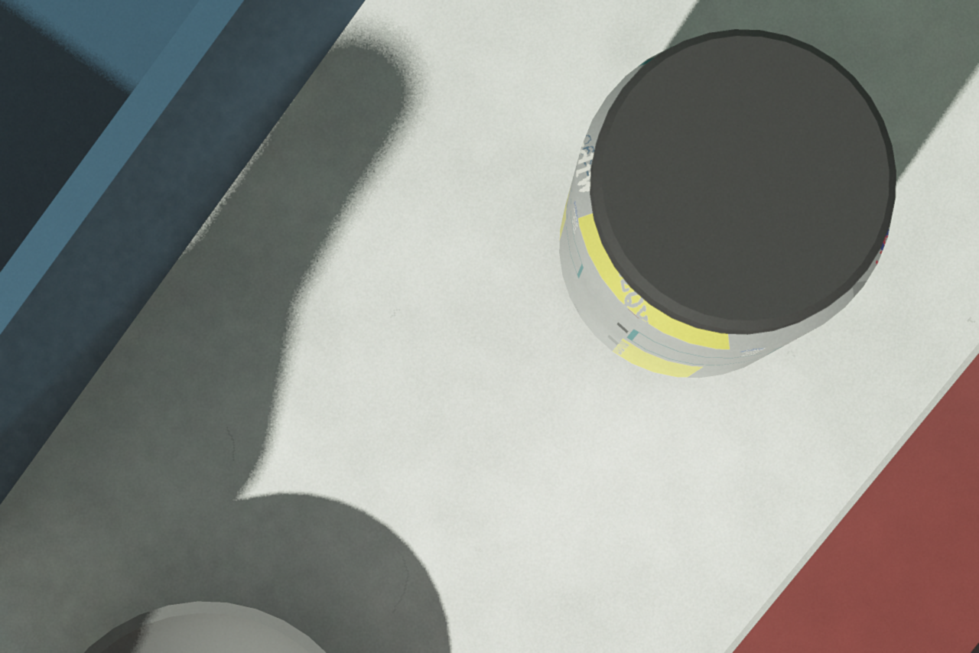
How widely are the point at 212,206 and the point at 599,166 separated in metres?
0.16

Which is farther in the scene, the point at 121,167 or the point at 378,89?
the point at 378,89

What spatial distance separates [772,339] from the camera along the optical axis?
1.583 ft

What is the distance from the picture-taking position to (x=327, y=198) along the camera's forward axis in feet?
1.95

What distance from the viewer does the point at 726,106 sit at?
46.8 centimetres

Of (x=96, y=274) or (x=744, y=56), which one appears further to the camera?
(x=96, y=274)

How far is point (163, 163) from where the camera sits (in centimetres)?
50.6

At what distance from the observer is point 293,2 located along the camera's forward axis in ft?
1.71

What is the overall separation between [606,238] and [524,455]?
5.26 inches

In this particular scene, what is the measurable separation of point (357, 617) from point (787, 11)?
0.682 feet

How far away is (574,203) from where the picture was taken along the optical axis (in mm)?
491

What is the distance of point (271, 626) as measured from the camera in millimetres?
549

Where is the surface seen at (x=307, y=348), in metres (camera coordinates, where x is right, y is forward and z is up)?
(-0.050, 0.590, -0.006)

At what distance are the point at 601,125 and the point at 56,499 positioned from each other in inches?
7.88

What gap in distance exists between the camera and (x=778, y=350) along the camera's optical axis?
591 mm

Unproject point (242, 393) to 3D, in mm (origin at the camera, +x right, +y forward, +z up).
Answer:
(-69, 589, -19)
